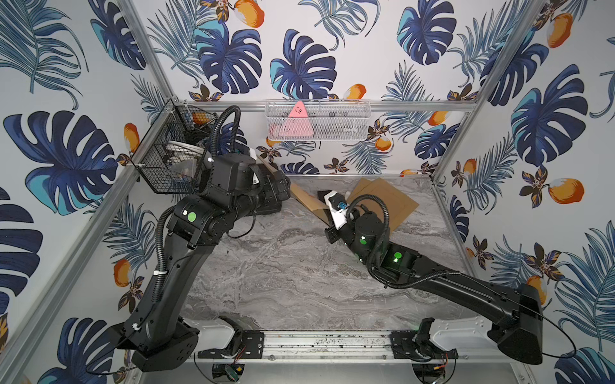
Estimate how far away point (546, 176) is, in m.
0.673
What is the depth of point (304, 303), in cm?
84.7
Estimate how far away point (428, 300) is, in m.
0.857
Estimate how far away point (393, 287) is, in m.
0.507
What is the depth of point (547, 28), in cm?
68.8
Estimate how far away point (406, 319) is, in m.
0.817
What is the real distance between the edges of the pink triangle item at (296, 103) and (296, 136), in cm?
12.0
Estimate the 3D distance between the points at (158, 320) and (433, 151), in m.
1.240
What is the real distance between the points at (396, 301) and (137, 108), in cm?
110.6
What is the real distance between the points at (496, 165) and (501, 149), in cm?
5.5
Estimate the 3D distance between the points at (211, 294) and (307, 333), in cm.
37.1
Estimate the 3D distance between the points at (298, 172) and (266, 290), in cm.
63.5
